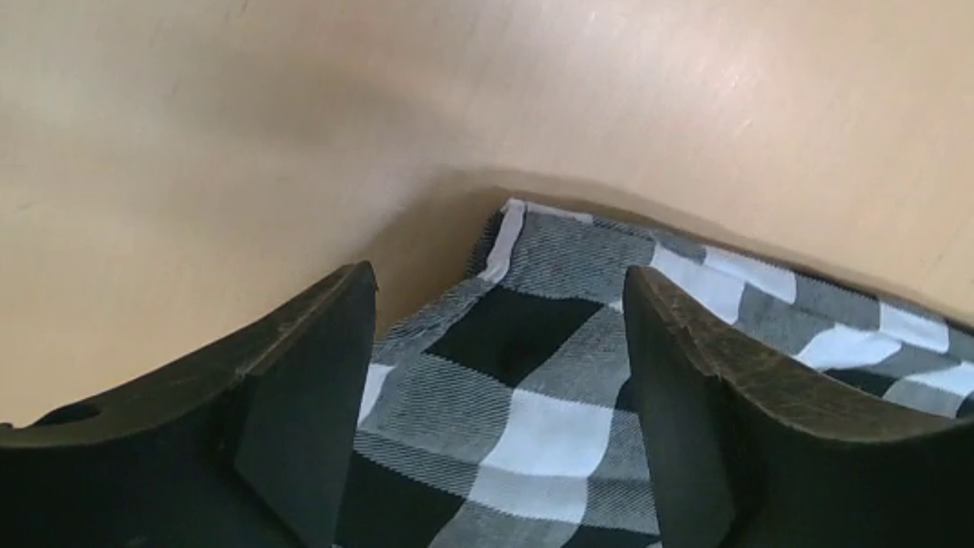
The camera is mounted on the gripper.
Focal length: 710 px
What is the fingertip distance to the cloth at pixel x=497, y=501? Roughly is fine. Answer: About 4 in.
